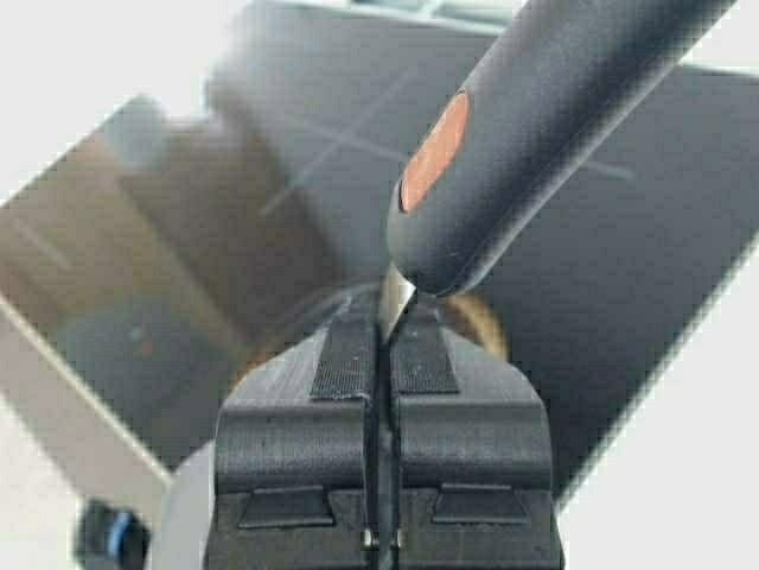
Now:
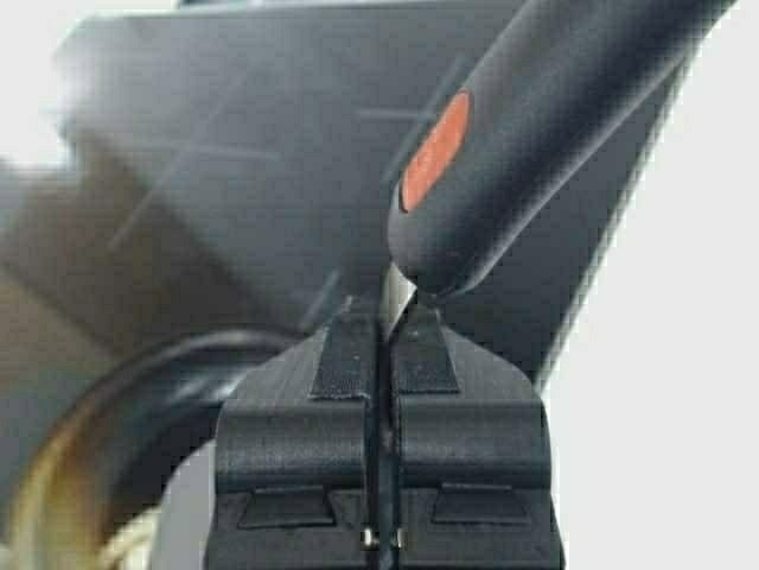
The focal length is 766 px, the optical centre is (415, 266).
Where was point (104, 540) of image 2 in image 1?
hidden
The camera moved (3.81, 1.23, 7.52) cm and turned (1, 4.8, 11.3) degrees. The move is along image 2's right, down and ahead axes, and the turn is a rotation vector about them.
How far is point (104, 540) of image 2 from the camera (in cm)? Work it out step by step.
Same point in image 1: hidden, so can't triangulate
Estimated depth ≈ 41.8 cm
